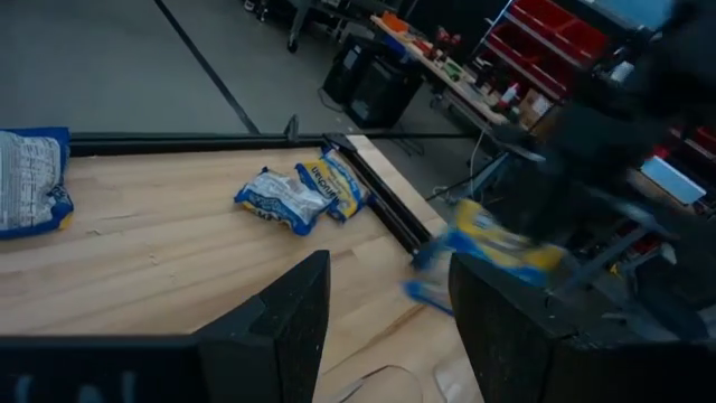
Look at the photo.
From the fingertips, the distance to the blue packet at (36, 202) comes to 42.2 cm.
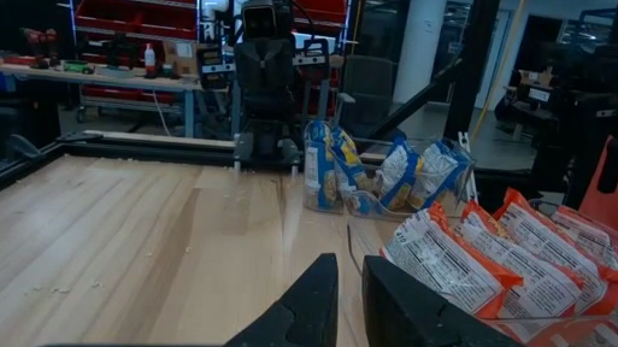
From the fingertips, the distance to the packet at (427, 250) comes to 23.0 cm.
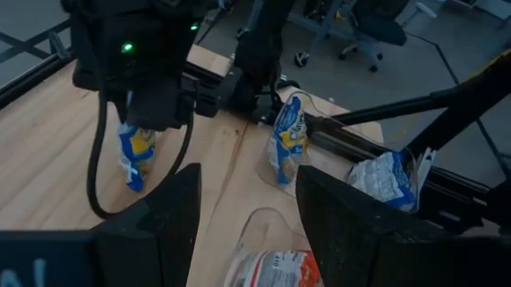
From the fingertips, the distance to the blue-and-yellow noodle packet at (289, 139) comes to 39.1 cm.
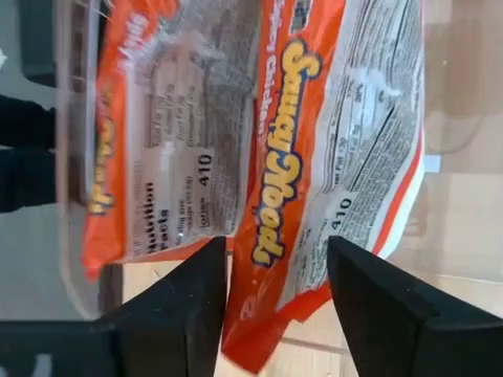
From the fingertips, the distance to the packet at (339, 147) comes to 3.6 cm.
